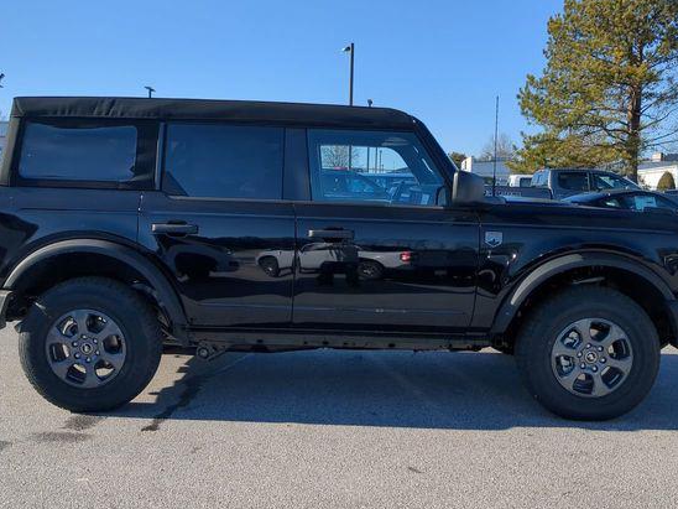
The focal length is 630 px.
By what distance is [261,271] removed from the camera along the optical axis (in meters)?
4.08

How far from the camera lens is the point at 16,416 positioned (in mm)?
4133

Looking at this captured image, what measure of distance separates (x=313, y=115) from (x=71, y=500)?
2.68 metres

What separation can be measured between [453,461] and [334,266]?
1375 millimetres

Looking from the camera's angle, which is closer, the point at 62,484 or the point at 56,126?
the point at 62,484

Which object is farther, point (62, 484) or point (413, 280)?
point (413, 280)

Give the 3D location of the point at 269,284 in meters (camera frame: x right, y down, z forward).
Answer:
(-0.45, 0.19, 4.09)

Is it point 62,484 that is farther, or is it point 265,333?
point 265,333

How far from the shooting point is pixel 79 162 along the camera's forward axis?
416 cm

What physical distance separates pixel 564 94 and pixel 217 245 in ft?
87.7

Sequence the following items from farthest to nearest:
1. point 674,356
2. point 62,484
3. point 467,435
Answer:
point 674,356 > point 467,435 > point 62,484

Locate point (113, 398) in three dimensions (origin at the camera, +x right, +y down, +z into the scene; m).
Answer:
(-1.49, 0.95, 4.14)

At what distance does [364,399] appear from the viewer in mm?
4608

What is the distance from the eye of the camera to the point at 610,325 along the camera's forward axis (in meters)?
4.15

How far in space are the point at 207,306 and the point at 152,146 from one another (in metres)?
1.12

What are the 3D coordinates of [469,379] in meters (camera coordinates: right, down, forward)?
(1.06, 1.02, 5.14)

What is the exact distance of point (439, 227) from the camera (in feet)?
13.4

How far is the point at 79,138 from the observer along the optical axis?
417 centimetres

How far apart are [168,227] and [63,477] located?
158cm

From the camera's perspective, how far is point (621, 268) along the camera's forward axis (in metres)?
4.11

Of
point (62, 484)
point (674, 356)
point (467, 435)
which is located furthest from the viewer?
point (674, 356)

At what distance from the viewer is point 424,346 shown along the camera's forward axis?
4.22 m

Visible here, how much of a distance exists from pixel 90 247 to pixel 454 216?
2.34 m
